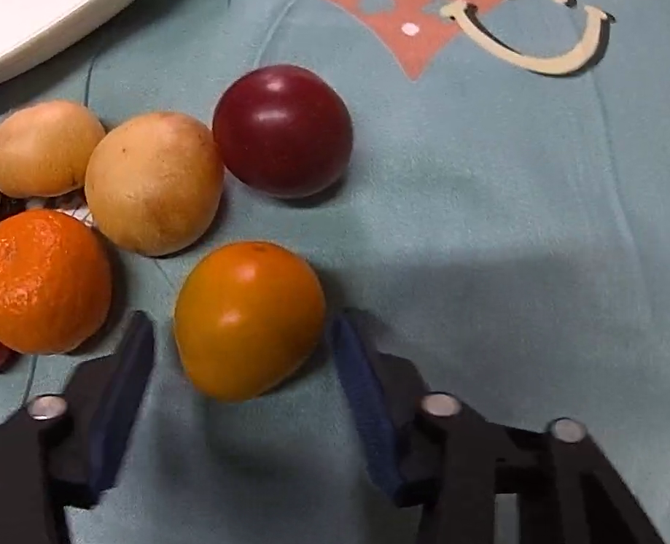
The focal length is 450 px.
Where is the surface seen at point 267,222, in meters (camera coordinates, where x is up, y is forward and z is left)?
(0.016, 0.139, 0.021)

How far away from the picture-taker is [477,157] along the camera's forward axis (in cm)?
14.1

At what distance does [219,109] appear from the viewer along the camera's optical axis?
0.119 m

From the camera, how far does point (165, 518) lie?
0.381ft

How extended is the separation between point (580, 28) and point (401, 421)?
173 millimetres

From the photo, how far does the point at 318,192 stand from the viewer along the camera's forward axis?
0.141 meters

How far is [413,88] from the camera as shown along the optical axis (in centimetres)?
14.9

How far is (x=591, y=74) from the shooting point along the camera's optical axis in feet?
0.476

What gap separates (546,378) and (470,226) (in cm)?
5.3

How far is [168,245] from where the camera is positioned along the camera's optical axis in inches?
4.90

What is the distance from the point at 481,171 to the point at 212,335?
0.098 m

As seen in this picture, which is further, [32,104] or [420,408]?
[32,104]

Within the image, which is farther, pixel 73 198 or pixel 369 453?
pixel 73 198

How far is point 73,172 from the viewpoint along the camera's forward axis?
12.5 centimetres

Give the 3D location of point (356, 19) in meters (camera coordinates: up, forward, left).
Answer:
(0.098, 0.157, -0.012)

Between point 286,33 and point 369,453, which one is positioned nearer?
point 369,453

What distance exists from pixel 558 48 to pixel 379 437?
0.158 m
